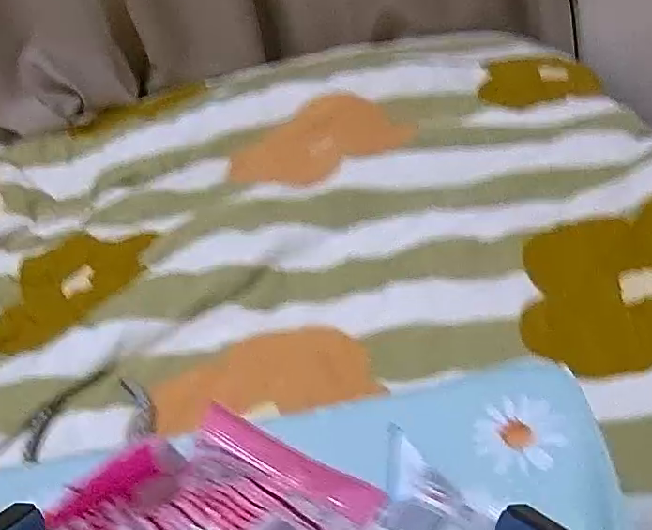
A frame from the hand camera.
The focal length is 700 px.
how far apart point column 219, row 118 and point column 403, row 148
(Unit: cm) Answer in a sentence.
Measured in 3D, the distance from point column 219, row 118 to point column 403, row 148 is 33.2cm.

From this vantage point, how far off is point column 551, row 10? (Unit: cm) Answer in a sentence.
The camera is separated from point column 551, row 10 by 137.5cm.

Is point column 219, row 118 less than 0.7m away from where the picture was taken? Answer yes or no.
no

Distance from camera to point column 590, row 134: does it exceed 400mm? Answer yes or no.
yes

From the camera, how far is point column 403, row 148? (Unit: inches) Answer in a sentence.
In this image, the depth of point column 403, row 148 is roughly 39.3in.

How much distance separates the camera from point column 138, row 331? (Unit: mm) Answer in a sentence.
The distance between the lens and point column 138, row 331 is 783mm.

